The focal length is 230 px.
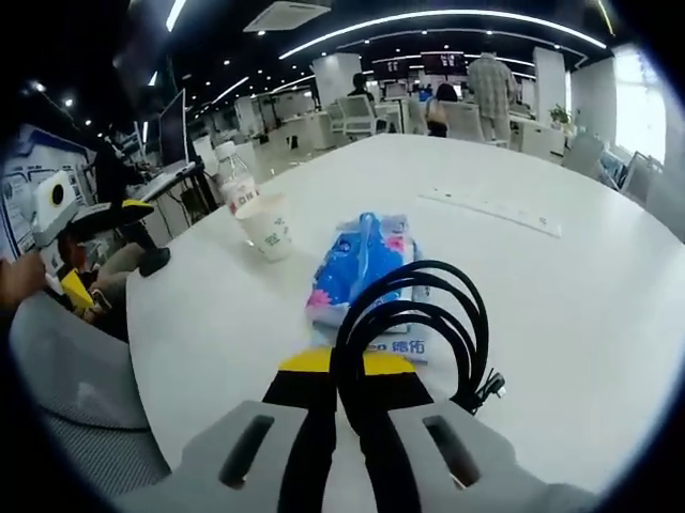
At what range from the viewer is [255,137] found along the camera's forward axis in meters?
5.105

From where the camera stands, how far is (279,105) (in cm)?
486.4

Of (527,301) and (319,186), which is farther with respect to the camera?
(319,186)

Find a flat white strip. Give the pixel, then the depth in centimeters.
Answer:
[487, 208], 35.0 centimeters

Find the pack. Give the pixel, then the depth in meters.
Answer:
(359,267), 0.219 meters

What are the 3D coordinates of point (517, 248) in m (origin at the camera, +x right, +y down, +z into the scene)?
(0.250, -0.006, 0.262)

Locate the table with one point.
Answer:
(557, 289)

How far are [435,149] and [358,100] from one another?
219.7 centimetres

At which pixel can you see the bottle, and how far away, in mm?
(238, 187), 303 mm

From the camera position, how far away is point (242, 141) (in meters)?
5.003

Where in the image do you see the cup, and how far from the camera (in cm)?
(268, 224), 28.6 cm

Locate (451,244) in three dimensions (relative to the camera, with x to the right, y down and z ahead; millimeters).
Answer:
(147, -12, 295)

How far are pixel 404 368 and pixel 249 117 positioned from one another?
255.12 inches

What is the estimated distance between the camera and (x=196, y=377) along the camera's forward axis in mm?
183

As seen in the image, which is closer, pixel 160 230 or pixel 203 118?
pixel 160 230

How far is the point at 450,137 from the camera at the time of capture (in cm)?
178.2

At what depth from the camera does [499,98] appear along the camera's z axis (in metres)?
1.461

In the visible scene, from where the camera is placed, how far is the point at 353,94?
7.492 feet

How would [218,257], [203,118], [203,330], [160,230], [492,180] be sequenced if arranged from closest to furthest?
1. [203,330]
2. [218,257]
3. [492,180]
4. [160,230]
5. [203,118]

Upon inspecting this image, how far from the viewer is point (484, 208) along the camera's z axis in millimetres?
352

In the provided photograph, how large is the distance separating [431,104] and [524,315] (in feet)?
7.840

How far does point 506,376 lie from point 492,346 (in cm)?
3.6

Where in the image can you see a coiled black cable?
(412,316)
